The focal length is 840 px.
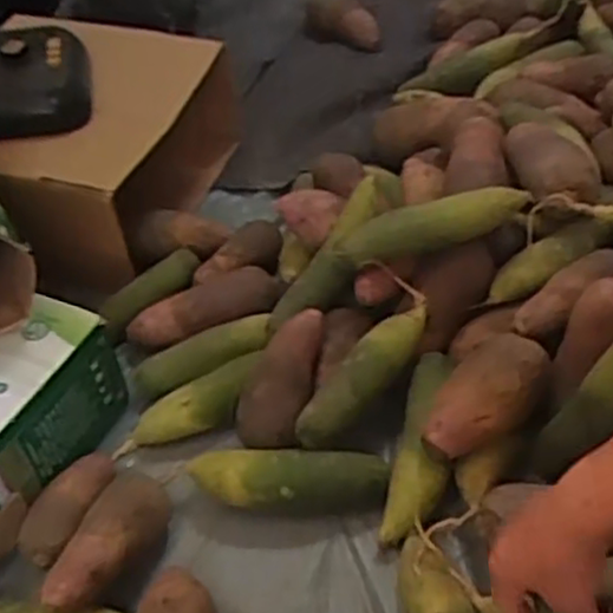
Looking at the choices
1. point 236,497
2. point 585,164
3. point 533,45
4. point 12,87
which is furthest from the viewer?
point 533,45

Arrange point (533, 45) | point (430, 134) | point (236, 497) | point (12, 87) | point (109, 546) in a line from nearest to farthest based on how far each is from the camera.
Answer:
point (109, 546) < point (236, 497) < point (12, 87) < point (430, 134) < point (533, 45)

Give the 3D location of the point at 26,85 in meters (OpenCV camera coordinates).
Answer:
(-0.363, -0.286, 1.085)

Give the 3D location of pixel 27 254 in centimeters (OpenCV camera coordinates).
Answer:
(-26.8, -5.0, 80.1)

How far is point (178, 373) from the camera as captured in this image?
38.17 inches

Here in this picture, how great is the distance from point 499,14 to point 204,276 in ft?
2.397

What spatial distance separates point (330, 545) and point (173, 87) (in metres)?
0.687

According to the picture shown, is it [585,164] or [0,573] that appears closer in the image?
[0,573]

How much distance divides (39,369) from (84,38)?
57.2 cm

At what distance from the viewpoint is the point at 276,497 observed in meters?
0.811

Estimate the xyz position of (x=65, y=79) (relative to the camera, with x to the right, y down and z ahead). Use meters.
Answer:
(-0.315, -0.296, 1.096)

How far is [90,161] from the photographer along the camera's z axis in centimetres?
114.8

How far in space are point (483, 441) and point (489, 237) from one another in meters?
0.246

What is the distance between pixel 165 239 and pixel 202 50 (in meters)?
0.287

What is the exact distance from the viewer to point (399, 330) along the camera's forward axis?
2.888 feet

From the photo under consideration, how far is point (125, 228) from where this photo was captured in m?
1.073

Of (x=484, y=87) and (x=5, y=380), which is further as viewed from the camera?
(x=484, y=87)

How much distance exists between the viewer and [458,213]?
906 millimetres

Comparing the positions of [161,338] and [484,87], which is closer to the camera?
[161,338]

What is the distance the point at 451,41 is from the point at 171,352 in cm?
77.3

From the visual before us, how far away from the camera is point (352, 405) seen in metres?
0.839

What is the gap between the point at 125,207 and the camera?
1097mm

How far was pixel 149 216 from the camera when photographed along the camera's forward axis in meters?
1.084
